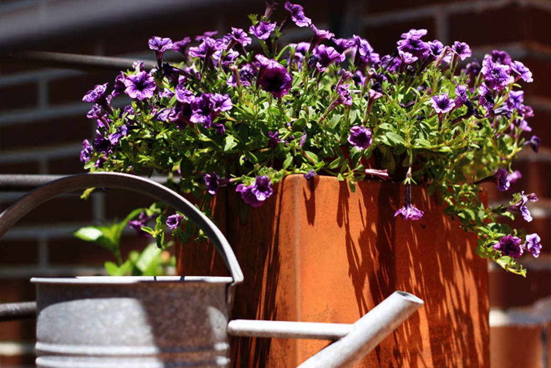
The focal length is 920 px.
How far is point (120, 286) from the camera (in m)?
0.844
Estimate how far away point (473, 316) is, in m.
1.101
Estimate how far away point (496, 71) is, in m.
1.025
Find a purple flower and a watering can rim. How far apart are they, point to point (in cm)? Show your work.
Purple flower: pixel (273, 77), depth: about 94.6 cm
Watering can rim: pixel (133, 279), depth: about 88.9 cm
Offset in the image plane: about 24.4 cm
Depth offset = 94.6 - 88.9 = 5.7 cm
Distance = sqrt(offset in the image plane^2 + depth offset^2) = sqrt(24.4^2 + 5.7^2) = 25.1 cm
